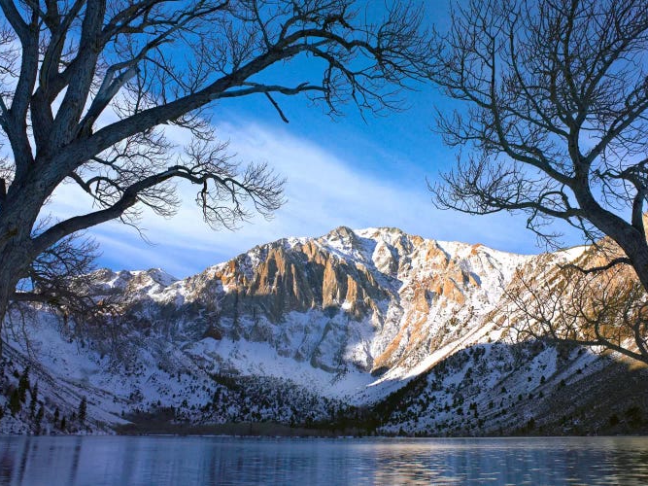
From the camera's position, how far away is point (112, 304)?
1304 centimetres

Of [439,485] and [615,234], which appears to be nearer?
[615,234]

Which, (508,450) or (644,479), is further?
(508,450)

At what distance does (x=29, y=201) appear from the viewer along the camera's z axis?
705cm

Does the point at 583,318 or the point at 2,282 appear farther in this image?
the point at 583,318

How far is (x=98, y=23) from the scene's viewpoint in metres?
7.98

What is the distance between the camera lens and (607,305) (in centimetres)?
788

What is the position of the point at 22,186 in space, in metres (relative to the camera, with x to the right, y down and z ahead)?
(-3.87, -0.73, 7.13)

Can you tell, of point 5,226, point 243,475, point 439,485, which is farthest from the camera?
point 243,475

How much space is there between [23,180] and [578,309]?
25.2 ft

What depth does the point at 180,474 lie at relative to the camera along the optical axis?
39.1 m

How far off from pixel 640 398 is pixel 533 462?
42.0 meters

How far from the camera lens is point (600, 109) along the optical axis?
28.7ft

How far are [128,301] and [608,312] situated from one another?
38.4 ft

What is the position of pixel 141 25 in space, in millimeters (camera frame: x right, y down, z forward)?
(-2860, -3401, 8680)

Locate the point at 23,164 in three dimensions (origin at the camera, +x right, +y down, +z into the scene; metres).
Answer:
(-4.01, -1.04, 7.42)

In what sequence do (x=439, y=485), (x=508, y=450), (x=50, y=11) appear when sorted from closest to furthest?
(x=50, y=11) → (x=439, y=485) → (x=508, y=450)

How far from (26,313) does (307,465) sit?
41.8 m

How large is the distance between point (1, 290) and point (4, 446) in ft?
289

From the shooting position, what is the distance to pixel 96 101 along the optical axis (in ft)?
25.5

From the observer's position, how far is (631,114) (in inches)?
335

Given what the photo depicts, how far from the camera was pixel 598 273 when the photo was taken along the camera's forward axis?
931cm

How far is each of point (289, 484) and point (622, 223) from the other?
87.6ft
